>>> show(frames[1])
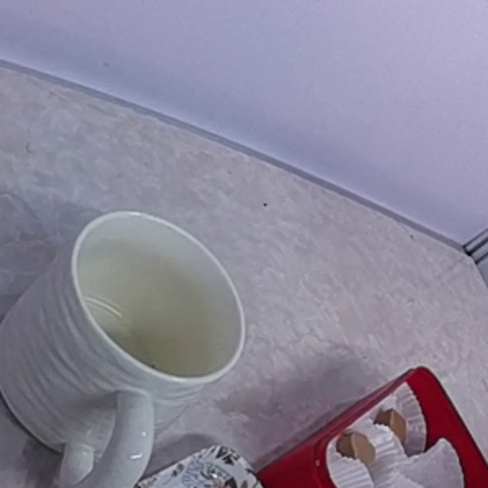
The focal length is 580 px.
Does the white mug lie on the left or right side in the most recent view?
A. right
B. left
B
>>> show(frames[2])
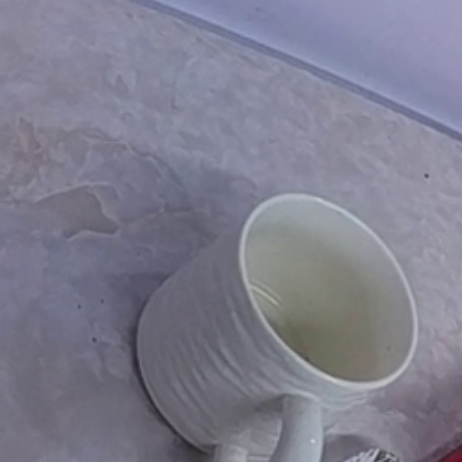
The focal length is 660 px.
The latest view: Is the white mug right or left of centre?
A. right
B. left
A
